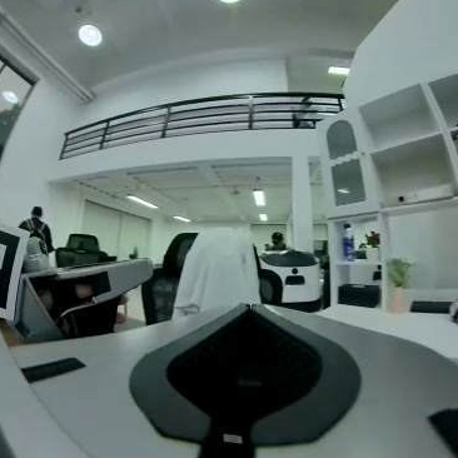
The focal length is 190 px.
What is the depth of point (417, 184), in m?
0.87
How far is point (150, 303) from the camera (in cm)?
58.4
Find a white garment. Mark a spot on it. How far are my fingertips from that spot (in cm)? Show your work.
Where the fingertips would meet: pixel (244, 301), depth ≈ 10.7 cm
White garment: pixel (220, 269), depth ≈ 58.4 cm
Ahead = object depth − fingertip depth = 58.4 − 10.7 = 47.7 cm
Right of the fingertips ≈ -10.6 cm
Down from the fingertips ≈ 12.9 cm
Distance = √(ahead² + right² + down²) = √(47.7² + (-10.6)² + 12.9²) = 50.5 cm
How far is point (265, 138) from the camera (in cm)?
254.4
